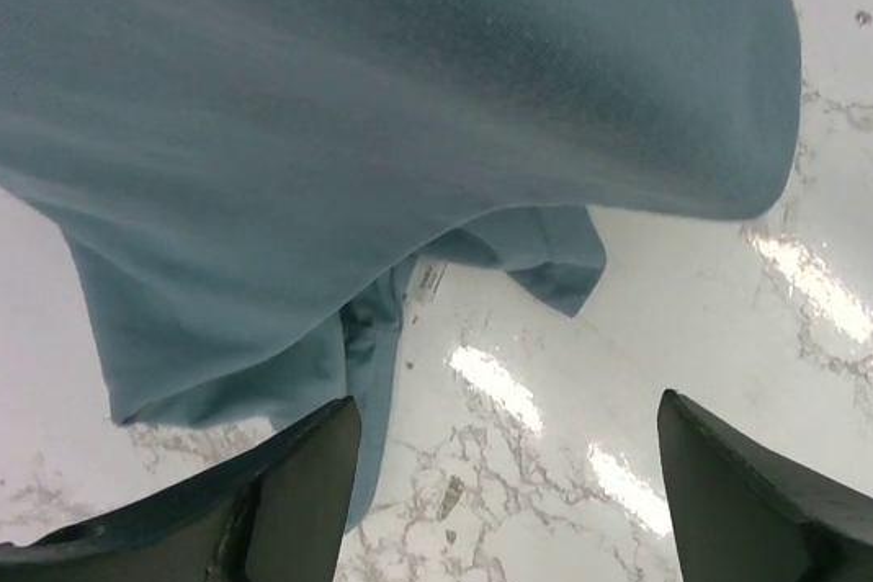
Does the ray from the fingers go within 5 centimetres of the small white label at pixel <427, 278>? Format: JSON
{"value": false}

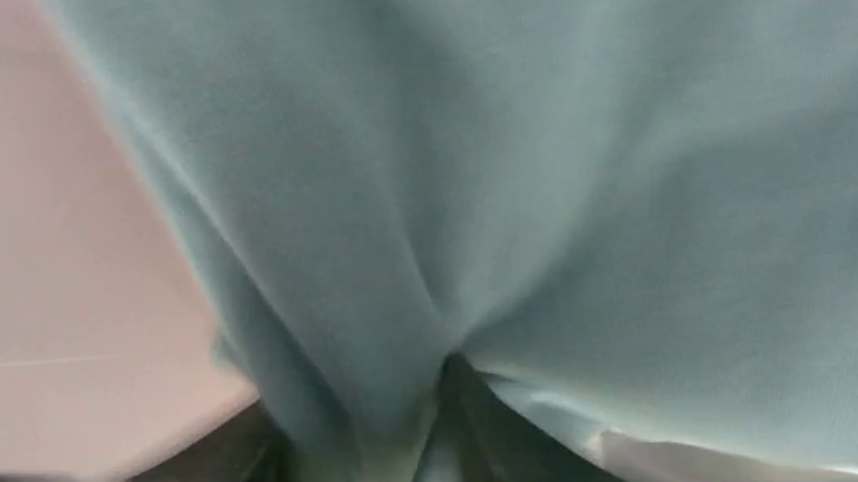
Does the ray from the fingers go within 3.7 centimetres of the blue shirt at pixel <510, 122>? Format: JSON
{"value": false}

